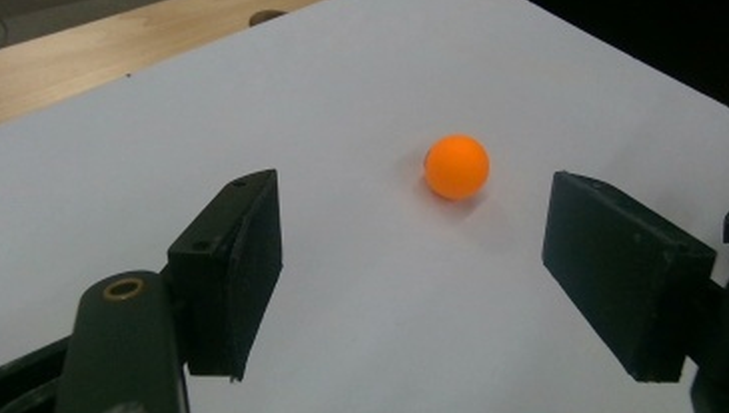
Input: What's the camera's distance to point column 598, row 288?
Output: Looks like 0.086 meters.
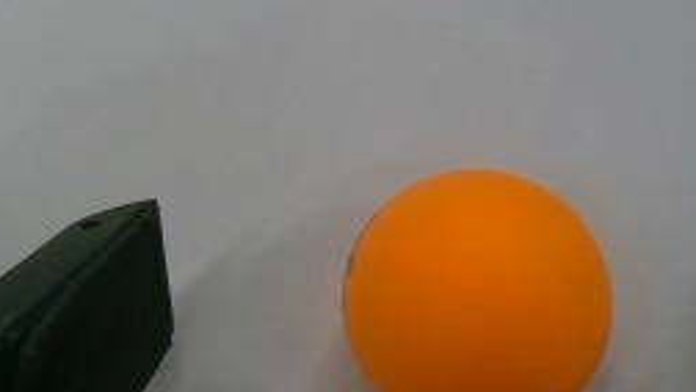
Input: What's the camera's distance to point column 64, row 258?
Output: Looks like 0.075 meters.
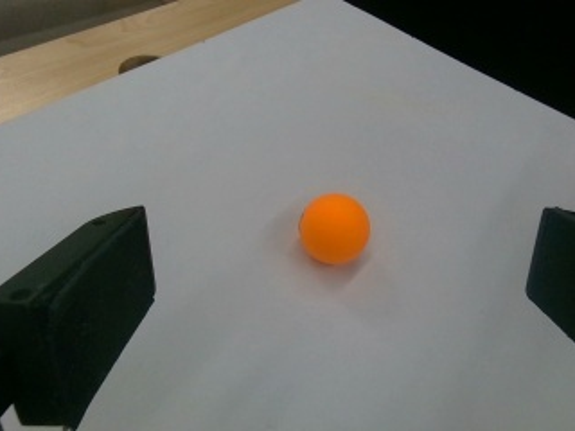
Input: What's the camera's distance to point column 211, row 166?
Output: Looks like 0.265 meters.
